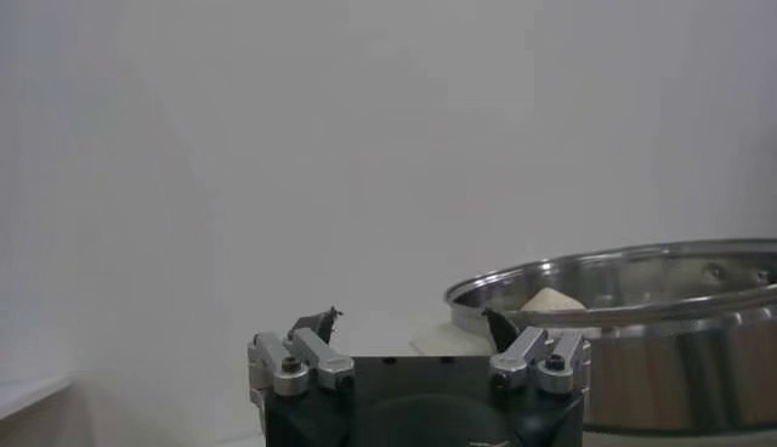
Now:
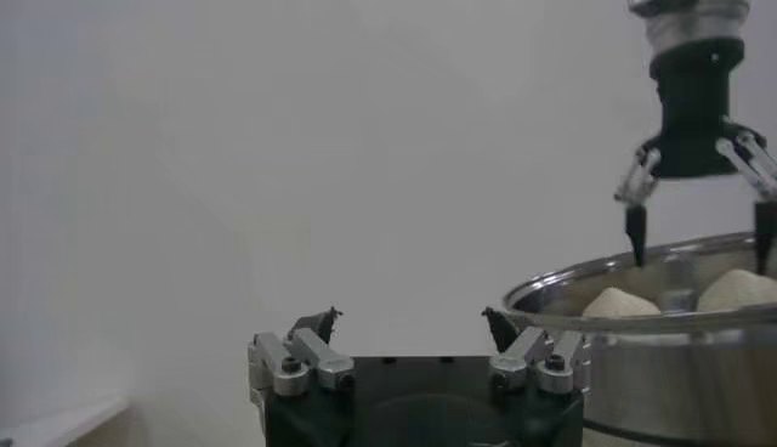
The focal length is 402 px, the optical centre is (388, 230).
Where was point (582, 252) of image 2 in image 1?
[535, 255]
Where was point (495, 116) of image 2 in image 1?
[462, 118]
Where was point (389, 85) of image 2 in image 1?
[360, 79]
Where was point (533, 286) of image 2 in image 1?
[475, 283]
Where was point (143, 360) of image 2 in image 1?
[90, 339]
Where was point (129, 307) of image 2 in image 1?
[77, 284]
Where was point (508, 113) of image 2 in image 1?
[474, 116]
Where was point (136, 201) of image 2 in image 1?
[92, 175]
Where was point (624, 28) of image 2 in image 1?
[589, 45]
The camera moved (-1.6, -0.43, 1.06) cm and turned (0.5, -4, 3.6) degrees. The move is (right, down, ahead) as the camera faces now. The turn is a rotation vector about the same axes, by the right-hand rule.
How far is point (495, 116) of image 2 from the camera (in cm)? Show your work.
Same point in image 1: (462, 118)
Lens distortion: small
With the camera's turn undone = (462, 118) rotated by (-0.5, 4, -3.6) degrees = (484, 115)
Parallax in x = 484 - 495 = -11 px
Pixels from centre = 484 - 388 = 96 px
Depth = (focal length * move right - pixels from centre * move ahead) / parallax = (402 * (-1.6) - 96 * 1.06) / (-11) = (-643.2 - 101.76) / (-11) = -744.96 / (-11) = 67.7 cm
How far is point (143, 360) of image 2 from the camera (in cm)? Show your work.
Same point in image 1: (90, 339)
Lens distortion: small
With the camera's turn undone = (90, 339) rotated by (-0.5, 4, -3.6) degrees = (138, 354)
Parallax in y = 354 - 360 = -6 px, too small to triangulate
Estimated depth ≈ 61.0 cm
